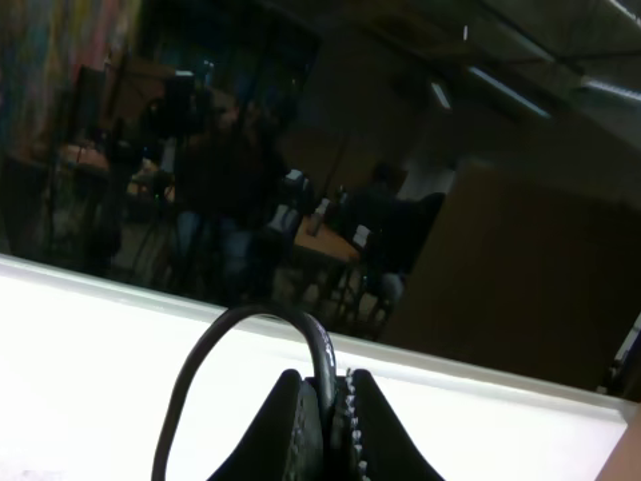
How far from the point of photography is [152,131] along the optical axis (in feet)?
1.696

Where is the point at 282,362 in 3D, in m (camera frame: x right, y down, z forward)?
(-0.049, 0.157, 0.559)

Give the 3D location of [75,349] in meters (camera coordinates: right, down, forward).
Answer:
(-0.268, 0.119, 0.476)

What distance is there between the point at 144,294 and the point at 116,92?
0.234 meters

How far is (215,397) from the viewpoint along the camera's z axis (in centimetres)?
54.6

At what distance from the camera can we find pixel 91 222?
1.709ft

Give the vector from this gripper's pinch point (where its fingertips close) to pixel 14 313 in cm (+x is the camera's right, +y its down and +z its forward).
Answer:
(-31.5, 4.1, 35.1)

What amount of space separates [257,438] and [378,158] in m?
0.582

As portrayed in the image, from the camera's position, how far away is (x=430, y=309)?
722 millimetres

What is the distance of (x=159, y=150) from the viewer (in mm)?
525

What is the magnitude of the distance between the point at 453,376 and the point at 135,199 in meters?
0.531

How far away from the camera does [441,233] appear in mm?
688

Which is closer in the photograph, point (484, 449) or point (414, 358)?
point (414, 358)

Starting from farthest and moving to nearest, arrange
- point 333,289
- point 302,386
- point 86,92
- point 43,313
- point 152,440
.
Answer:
1. point 333,289
2. point 152,440
3. point 86,92
4. point 43,313
5. point 302,386

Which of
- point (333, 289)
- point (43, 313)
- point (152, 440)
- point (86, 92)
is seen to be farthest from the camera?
point (333, 289)

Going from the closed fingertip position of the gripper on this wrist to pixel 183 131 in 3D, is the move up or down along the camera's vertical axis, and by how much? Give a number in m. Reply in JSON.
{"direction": "up", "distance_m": 0.166}

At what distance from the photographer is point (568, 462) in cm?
83.0

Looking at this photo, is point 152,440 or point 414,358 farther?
point 414,358

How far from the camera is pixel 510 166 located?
0.697 meters

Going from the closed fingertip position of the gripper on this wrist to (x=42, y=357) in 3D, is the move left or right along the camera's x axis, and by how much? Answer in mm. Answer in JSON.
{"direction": "left", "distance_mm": 300}

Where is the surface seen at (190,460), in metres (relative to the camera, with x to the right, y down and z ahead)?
(-0.170, 0.287, 0.565)

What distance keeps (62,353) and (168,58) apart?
351 millimetres

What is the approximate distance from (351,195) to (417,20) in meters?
0.253

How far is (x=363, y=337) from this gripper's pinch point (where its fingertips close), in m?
0.612

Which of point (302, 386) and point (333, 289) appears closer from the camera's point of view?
point (302, 386)

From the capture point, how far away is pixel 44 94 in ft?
1.551

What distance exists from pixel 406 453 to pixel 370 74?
1.918 feet
